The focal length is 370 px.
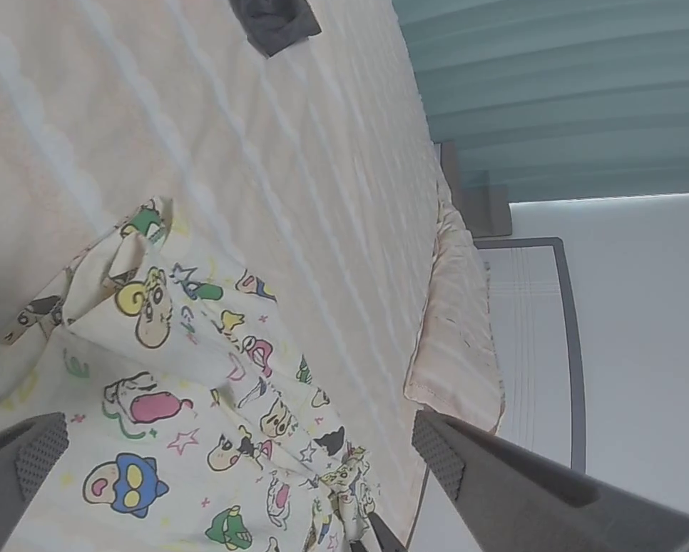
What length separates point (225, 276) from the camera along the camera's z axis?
254 mm

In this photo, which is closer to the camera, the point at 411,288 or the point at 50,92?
the point at 50,92

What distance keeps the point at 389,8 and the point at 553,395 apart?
123.6 centimetres

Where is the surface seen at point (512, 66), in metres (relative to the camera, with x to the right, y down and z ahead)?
(0.708, -0.793, 1.329)

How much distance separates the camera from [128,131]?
0.187 meters

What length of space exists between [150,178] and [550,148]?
178.6 centimetres

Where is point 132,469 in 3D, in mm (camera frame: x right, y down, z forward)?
(-114, 115, 176)

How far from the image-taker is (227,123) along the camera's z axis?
27.4cm

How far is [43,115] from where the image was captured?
13.5 centimetres

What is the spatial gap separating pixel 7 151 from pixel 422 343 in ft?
2.911

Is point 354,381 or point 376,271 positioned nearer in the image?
point 354,381

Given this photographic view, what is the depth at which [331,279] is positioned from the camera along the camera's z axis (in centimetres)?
45.5

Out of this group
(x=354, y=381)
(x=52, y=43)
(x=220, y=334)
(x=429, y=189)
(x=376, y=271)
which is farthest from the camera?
(x=429, y=189)

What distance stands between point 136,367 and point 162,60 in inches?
8.09

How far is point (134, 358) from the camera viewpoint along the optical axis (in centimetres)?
16.8

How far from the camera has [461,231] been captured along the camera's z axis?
47.48 inches

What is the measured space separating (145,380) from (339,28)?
1.921 ft

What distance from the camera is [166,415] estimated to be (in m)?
0.188

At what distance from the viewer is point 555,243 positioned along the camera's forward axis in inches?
59.95

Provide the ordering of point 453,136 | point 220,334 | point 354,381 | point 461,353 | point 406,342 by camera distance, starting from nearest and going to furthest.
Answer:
point 220,334 < point 354,381 < point 406,342 < point 461,353 < point 453,136

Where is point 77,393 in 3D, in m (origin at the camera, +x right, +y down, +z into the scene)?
(-0.123, 0.060, 0.143)

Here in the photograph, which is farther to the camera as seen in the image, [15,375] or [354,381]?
[354,381]

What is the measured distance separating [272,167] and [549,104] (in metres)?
1.543
